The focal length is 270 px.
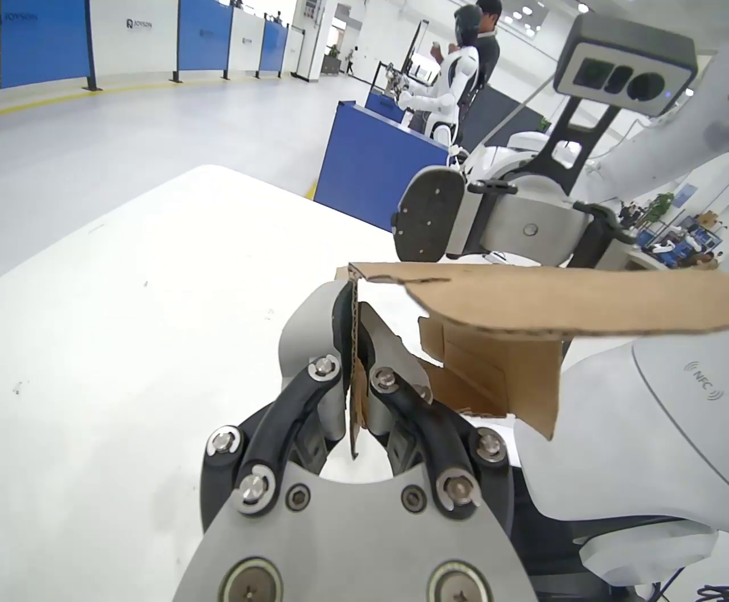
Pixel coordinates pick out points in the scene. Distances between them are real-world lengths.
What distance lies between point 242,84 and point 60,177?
412.0cm

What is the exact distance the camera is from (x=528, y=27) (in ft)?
16.64

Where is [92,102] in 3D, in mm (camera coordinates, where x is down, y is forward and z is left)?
(-1823, 2180, 2328)

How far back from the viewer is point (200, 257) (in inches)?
16.85

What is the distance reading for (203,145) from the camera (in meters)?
2.32

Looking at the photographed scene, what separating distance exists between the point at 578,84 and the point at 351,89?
7355 millimetres

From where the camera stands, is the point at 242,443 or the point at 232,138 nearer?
the point at 242,443

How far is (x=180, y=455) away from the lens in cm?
24.4

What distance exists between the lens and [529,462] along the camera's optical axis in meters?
0.35

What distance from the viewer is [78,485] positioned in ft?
0.66

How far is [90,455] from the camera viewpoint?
21.8 centimetres

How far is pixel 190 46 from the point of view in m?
3.24

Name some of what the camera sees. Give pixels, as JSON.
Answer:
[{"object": "carton", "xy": [512, 303]}]

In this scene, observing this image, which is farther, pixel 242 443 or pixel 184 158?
pixel 184 158

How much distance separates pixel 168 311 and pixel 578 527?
0.58 m

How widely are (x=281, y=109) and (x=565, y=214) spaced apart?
497.8cm

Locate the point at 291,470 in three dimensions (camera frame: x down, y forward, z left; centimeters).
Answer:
(3.8, 6.4, 1.5)

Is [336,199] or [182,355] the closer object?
[182,355]
